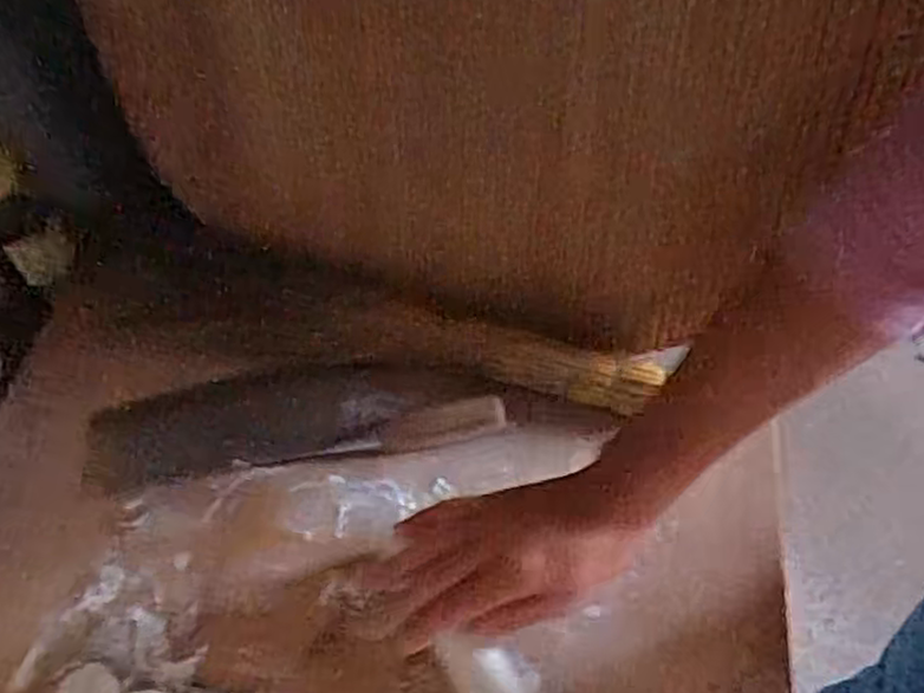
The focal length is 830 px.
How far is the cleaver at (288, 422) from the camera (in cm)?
59.0
